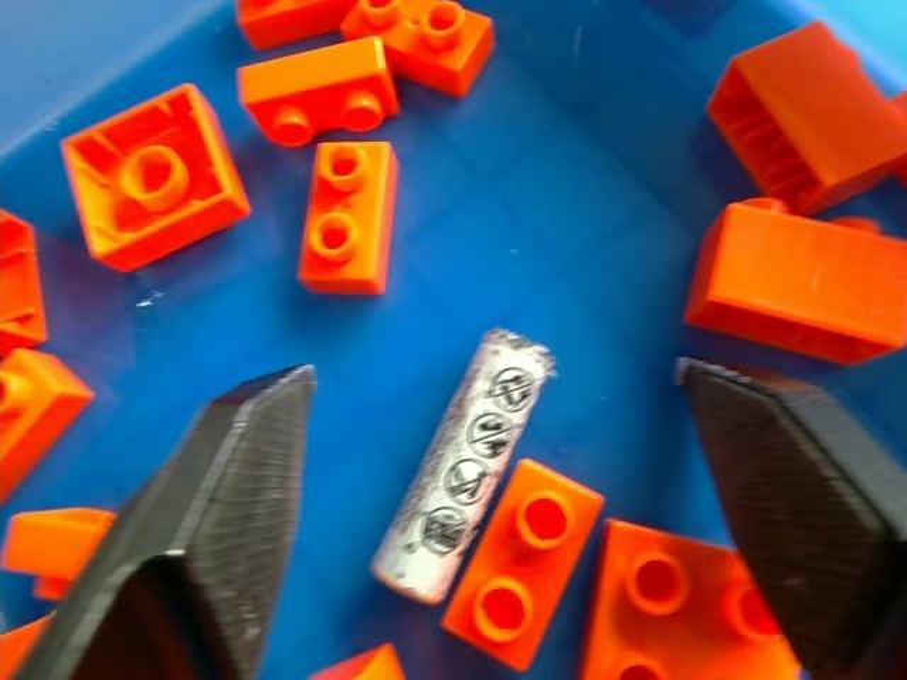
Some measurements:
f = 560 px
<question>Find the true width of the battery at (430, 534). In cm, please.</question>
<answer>1.4 cm</answer>
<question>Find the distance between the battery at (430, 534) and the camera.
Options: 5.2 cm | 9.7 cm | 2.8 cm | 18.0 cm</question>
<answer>9.7 cm</answer>
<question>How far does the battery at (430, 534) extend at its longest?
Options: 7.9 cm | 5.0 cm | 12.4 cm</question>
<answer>5.0 cm</answer>
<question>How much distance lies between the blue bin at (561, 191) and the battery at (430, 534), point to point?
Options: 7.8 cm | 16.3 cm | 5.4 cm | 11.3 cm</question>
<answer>7.8 cm</answer>
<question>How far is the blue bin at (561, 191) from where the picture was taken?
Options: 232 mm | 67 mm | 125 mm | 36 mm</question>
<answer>125 mm</answer>
